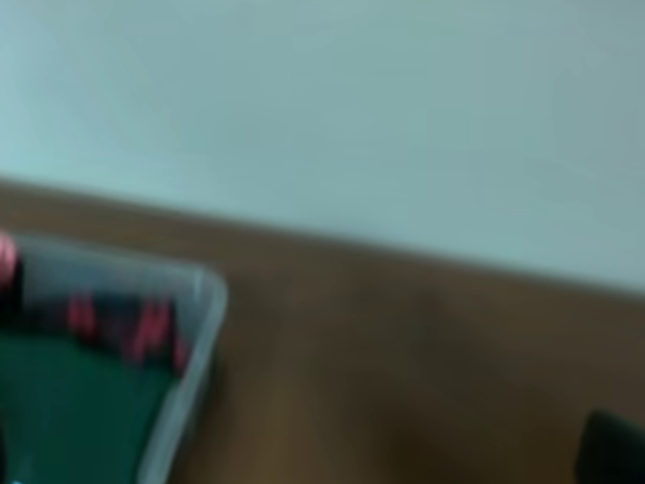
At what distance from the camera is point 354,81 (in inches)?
24.30

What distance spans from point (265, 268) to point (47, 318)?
0.27 metres

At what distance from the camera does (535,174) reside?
663 millimetres

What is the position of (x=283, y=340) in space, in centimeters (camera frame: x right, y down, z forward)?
(-4.4, 10.8, 63.7)

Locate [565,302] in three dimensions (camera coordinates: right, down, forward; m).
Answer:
(0.292, 0.073, 0.716)

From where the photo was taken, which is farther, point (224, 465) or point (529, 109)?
point (529, 109)

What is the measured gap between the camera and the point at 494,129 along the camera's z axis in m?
0.63

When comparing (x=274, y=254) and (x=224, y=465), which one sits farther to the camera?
(x=274, y=254)

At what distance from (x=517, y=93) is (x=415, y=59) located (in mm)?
110

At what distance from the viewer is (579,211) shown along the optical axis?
688 mm

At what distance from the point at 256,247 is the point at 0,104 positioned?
1.201ft

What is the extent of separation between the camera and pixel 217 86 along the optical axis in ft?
2.11

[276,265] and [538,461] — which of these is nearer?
[538,461]

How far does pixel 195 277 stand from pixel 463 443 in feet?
1.00

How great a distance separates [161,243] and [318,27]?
0.33 m

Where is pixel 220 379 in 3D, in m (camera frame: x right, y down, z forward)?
(-0.106, 0.142, 0.593)

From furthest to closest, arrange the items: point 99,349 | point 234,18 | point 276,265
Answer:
1. point 276,265
2. point 234,18
3. point 99,349

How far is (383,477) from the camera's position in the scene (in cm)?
53.7

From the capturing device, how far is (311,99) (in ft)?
2.09

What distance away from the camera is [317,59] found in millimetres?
605

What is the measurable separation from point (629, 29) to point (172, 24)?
0.45m

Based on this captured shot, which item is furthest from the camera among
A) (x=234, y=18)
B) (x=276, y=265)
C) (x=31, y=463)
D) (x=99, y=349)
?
(x=276, y=265)

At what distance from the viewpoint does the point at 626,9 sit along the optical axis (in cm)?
53.4
